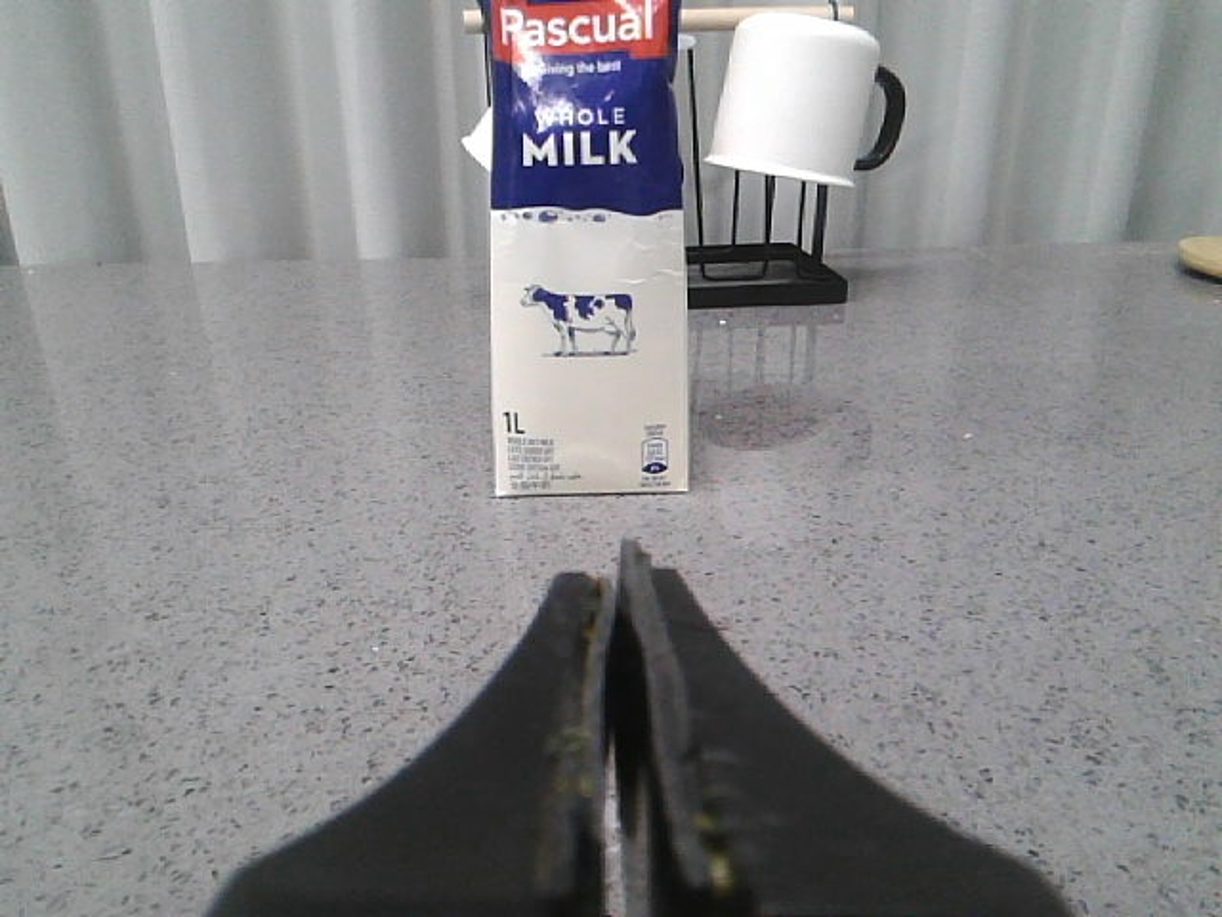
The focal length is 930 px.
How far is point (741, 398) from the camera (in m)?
0.456
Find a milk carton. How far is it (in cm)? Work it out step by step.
Position in the image: (587, 170)
Edge pixels: (491, 248), (681, 243)
Apparent span = √((681 - 491)² + (248 - 243)²) = 190 px
Physical span ≈ 6.4 cm
Distance = focal length × physical span / apparent span = 930 × 6.4 / 190 = 31.3 cm
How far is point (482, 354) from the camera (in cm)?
52.5
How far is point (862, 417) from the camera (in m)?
0.430
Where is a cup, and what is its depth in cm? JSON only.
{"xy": [804, 75], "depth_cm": 53.3}
